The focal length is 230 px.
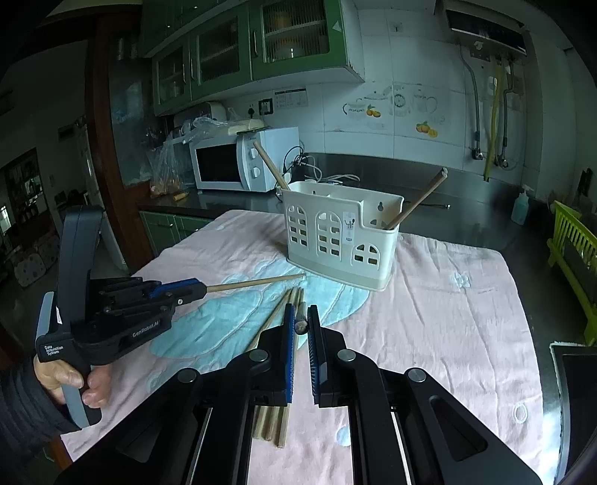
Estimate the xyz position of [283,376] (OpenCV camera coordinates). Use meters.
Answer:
(-0.005, 0.041, 0.069)

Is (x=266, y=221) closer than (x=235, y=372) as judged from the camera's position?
No

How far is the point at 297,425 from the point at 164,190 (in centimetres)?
123.1

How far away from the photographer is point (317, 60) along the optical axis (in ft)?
1.801

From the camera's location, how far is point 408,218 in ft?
2.048

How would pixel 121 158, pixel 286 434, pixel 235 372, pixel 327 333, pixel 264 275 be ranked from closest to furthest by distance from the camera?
pixel 235 372 < pixel 327 333 < pixel 286 434 < pixel 264 275 < pixel 121 158

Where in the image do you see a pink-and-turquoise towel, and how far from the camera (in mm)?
[448,328], 263 mm

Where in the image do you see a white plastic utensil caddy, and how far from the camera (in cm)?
(336,239), 34.6 cm

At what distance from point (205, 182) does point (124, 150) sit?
60.0 centimetres

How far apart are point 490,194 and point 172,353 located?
3.939 ft

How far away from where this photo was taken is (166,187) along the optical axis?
1.048m

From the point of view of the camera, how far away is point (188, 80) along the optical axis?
0.759 metres

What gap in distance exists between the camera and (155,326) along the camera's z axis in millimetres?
145

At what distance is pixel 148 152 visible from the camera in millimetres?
1035

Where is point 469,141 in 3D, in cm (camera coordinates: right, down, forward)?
(73.1, -47.9, 68.7)

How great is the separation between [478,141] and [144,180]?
1.744m

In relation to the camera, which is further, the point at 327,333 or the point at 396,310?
the point at 396,310

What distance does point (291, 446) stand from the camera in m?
0.166

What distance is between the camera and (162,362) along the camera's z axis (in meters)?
0.249
